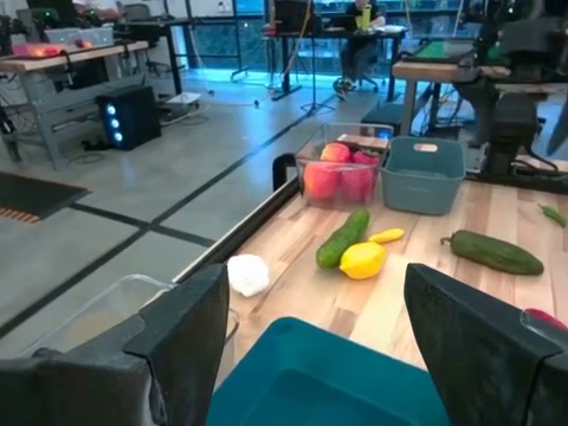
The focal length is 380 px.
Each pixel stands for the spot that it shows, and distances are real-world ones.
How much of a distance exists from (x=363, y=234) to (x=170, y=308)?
0.600 metres

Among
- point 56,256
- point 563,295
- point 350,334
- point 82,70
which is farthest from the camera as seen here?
point 82,70

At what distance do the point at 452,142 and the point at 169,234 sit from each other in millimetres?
1789

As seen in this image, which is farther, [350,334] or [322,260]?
[322,260]

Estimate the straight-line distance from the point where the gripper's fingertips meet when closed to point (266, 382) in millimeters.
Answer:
331

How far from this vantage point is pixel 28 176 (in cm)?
307.5

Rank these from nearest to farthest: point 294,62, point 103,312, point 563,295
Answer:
1. point 103,312
2. point 563,295
3. point 294,62

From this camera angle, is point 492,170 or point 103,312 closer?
point 103,312

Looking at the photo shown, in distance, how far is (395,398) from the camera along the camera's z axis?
14.41 inches

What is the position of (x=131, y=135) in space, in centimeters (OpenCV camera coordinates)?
(-139.5, -71.1, 350.8)

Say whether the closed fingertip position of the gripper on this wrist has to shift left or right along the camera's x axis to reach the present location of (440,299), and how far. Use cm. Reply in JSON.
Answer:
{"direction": "right", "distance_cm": 2.5}

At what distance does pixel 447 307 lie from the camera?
3.23 inches

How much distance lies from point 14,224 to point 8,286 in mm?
710

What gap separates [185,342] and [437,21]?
496.5 centimetres

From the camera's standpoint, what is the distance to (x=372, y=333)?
0.465 metres

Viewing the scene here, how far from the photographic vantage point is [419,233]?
0.651m

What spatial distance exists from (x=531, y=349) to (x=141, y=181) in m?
3.071

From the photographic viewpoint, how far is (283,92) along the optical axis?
494.1 cm

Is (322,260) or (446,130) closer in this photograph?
(322,260)

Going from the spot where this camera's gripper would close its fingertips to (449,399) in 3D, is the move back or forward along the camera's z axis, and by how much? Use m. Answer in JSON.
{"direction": "back", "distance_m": 0.026}

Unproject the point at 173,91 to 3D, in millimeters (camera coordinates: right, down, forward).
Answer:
(-1384, -1516, 4793)

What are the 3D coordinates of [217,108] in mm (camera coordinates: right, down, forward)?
(-794, -1243, 4563)

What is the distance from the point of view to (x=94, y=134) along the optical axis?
3664 mm

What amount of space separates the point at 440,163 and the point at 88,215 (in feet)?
7.622

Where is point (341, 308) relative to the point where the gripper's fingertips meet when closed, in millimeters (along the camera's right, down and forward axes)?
(66, 105, 394)

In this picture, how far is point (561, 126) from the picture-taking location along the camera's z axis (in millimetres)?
425

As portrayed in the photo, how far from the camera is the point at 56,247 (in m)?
2.180
